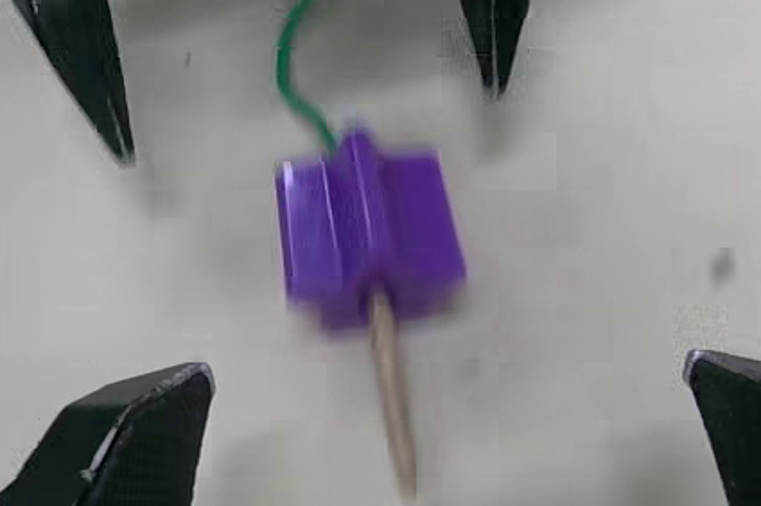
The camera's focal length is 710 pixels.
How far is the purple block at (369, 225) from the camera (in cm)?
13.9
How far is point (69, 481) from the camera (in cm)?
6.5
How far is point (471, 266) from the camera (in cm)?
15.2
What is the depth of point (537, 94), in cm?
17.2
